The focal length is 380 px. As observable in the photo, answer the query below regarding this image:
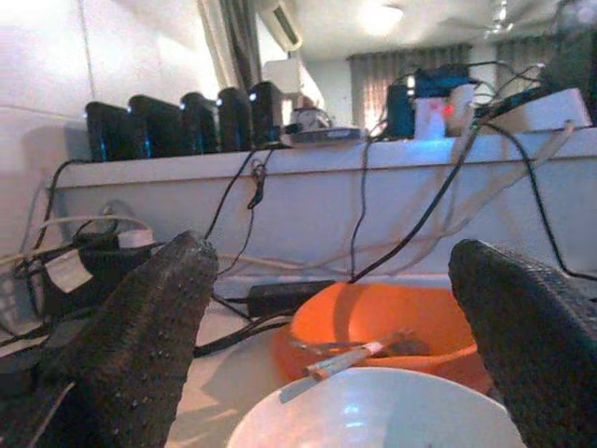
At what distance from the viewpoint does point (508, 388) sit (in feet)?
0.246

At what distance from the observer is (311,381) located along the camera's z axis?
9.85 inches

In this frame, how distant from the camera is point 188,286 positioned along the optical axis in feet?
0.270

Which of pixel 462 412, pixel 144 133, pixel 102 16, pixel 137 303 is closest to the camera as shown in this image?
pixel 137 303

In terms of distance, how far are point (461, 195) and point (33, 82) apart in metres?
0.701

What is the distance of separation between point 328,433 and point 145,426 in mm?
200

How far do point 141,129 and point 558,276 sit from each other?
2.187 ft

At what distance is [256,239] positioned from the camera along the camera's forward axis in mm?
586

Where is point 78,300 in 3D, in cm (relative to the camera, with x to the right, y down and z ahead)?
(-30.4, 10.2, 50.8)

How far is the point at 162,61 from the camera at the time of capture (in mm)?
1007

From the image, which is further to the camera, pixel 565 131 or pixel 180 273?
pixel 565 131

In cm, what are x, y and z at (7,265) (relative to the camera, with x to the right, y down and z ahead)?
(-42.4, 5.9, 53.7)

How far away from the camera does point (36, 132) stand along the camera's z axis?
62.2 centimetres

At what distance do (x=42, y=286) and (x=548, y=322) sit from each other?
0.600 meters

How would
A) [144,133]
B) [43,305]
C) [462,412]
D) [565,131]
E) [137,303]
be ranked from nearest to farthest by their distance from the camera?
[137,303] < [462,412] < [565,131] < [43,305] < [144,133]

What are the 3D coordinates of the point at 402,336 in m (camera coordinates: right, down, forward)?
(0.102, 0.115, 0.386)

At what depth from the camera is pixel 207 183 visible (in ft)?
1.935

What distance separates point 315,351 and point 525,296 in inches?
10.26

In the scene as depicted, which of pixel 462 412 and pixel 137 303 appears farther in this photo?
pixel 462 412

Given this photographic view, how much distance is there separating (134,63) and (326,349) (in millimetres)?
860

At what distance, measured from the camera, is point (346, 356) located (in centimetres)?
27.4

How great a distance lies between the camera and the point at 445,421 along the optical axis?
0.227 m

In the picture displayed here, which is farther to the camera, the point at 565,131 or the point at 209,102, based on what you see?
the point at 209,102
